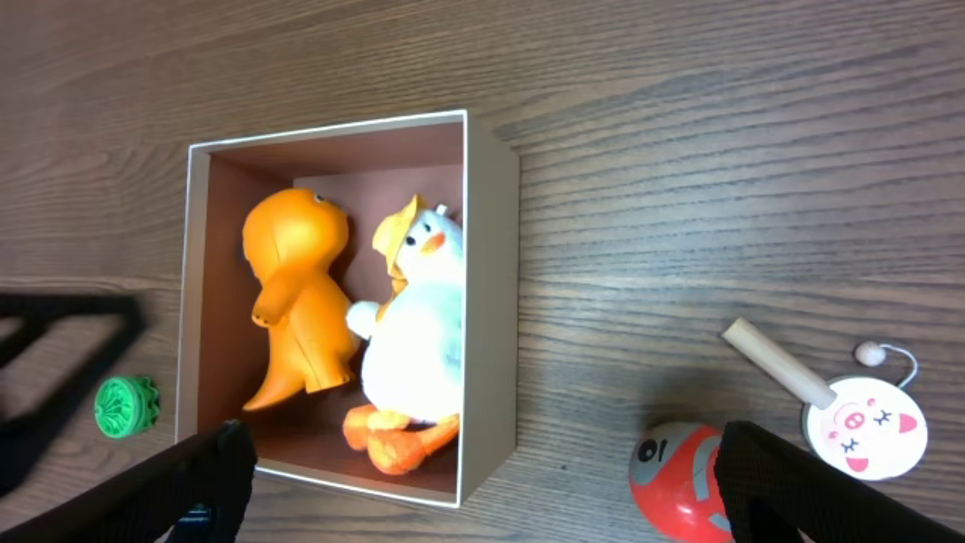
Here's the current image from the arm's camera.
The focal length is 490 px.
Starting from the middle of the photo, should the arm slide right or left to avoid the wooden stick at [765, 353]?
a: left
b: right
a
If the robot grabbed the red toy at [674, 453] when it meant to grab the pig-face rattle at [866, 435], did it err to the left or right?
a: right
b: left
b
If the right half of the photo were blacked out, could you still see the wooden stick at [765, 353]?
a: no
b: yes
a
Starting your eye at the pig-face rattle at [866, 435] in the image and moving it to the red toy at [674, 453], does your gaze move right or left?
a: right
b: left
b
